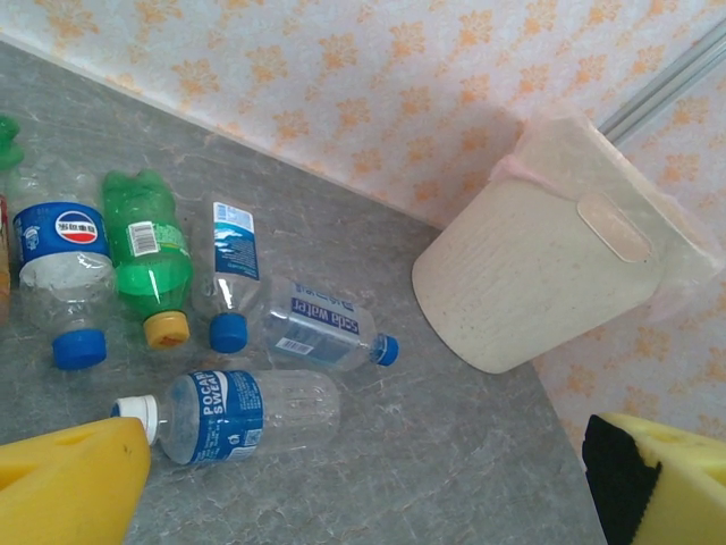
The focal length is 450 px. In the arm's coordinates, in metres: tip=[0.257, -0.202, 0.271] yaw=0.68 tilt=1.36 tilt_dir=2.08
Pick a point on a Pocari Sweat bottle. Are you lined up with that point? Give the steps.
Pocari Sweat bottle: pixel (241, 416)
Going straight down, the gripper lands: below the image
Error right in the image ~ 0.046 m
Error up in the image ~ 0.113 m
Image right, in the arm's axes = (cos(yaw), sin(yaw)) = (cos(0.68), sin(0.68)) = (0.778, 0.629)
Image up, in the arm's axes = (-sin(yaw), cos(yaw)) = (-0.629, 0.778)
Move = error right * image right + error up * image up = 0.046 * (0.778, 0.629) + 0.113 * (-0.629, 0.778) = (-0.035, 0.117) m
New position = tip + move = (0.257, -0.202) + (-0.035, 0.117) = (0.222, -0.085) m
Length of the move = sqrt((-0.035)**2 + 0.117**2) = 0.122 m
Lined up (within 0.02 m)? 0.122 >= 0.02, so no
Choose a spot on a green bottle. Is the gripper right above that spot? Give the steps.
Green bottle: pixel (144, 250)
Going straight down, the gripper lands: below the image
Error right in the image ~ -0.057 m
Error up in the image ~ 0.214 m
Image right, in the arm's axes = (cos(yaw), sin(yaw)) = (cos(0.68), sin(0.68)) = (0.778, 0.629)
Image up, in the arm's axes = (-sin(yaw), cos(yaw)) = (-0.629, 0.778)
Move = error right * image right + error up * image up = -0.057 * (0.778, 0.629) + 0.214 * (-0.629, 0.778) = (-0.179, 0.131) m
New position = tip + move = (0.257, -0.202) + (-0.179, 0.131) = (0.078, -0.071) m
Length of the move = sqrt((-0.179)**2 + 0.131**2) = 0.222 m
Lined up (within 0.02 m)? 0.222 >= 0.02, so no
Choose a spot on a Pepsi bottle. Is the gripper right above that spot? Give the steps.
Pepsi bottle: pixel (58, 256)
Going straight down, the gripper lands: below the image
Error right in the image ~ -0.101 m
Error up in the image ~ 0.181 m
Image right, in the arm's axes = (cos(yaw), sin(yaw)) = (cos(0.68), sin(0.68)) = (0.778, 0.629)
Image up, in the arm's axes = (-sin(yaw), cos(yaw)) = (-0.629, 0.778)
Move = error right * image right + error up * image up = -0.101 * (0.778, 0.629) + 0.181 * (-0.629, 0.778) = (-0.192, 0.077) m
New position = tip + move = (0.257, -0.202) + (-0.192, 0.077) = (0.065, -0.125) m
Length of the move = sqrt((-0.192)**2 + 0.077**2) = 0.207 m
Lined up (within 0.02 m)? 0.207 >= 0.02, so no
